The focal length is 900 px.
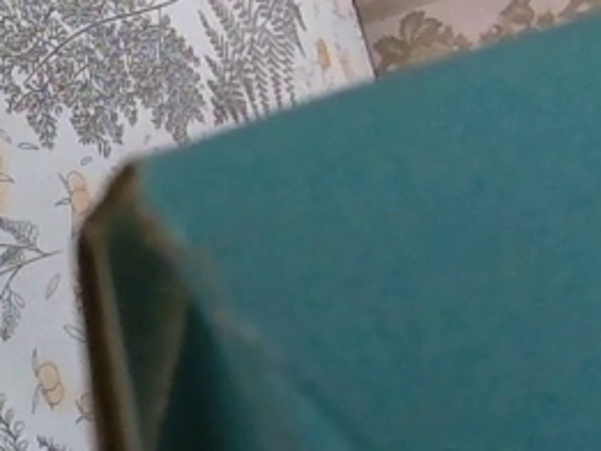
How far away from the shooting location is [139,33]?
0.37 metres

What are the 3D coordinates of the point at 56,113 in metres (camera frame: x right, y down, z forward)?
(-0.083, -0.038, 0.303)

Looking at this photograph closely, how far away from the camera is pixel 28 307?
0.27 meters

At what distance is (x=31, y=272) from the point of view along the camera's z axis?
0.27 meters

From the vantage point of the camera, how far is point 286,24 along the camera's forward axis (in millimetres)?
523

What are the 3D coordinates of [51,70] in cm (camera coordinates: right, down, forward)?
(-8.6, -5.4, 30.7)

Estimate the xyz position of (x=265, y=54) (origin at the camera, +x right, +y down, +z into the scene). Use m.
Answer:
(-0.020, -0.089, 0.486)

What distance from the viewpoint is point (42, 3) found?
310 mm

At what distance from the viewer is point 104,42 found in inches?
13.44

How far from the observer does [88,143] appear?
31.6cm

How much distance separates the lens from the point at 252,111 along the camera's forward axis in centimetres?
45.5

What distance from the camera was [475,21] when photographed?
0.69m
